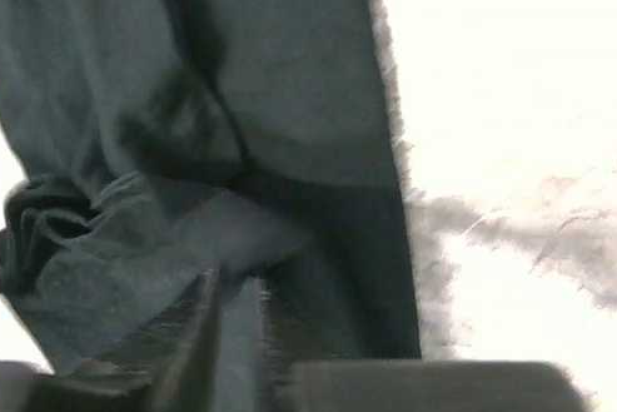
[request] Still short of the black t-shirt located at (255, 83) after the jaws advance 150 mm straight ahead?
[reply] No.
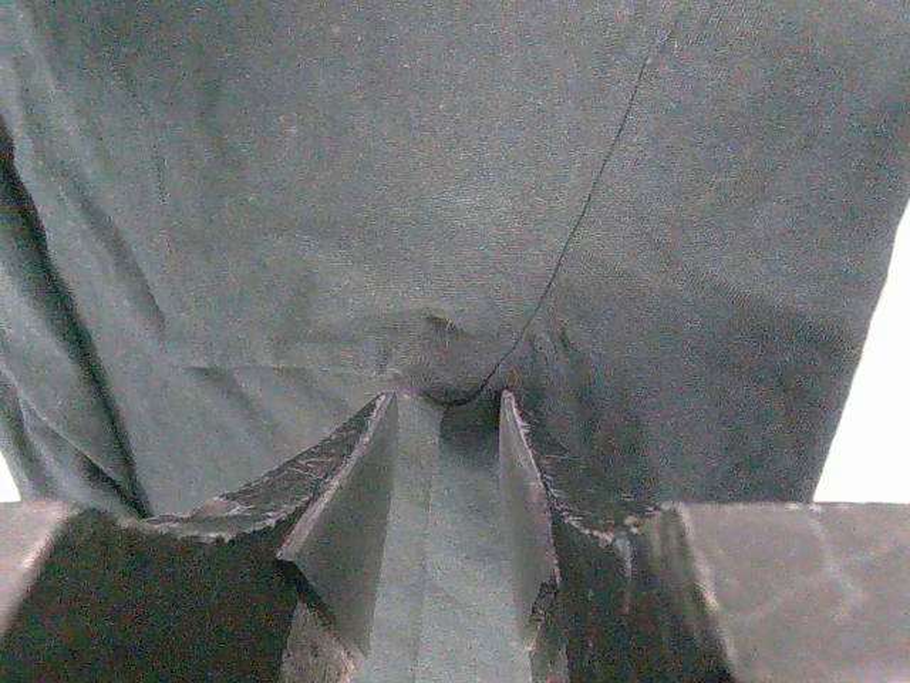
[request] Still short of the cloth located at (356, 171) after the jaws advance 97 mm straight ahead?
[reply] No.
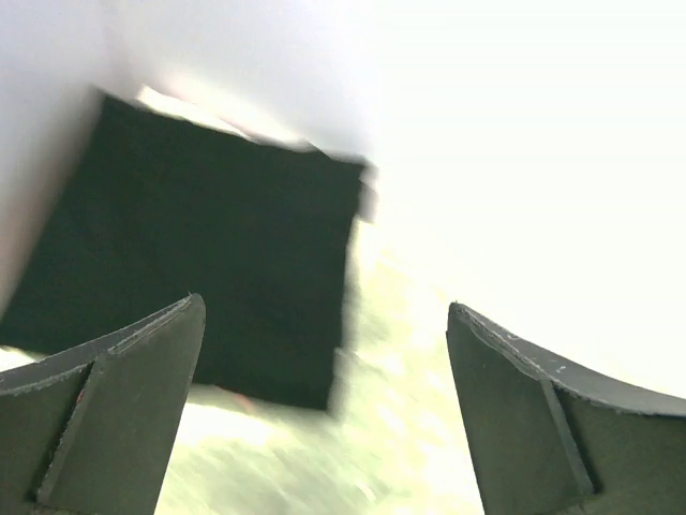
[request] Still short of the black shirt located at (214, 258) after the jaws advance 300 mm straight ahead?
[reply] No.
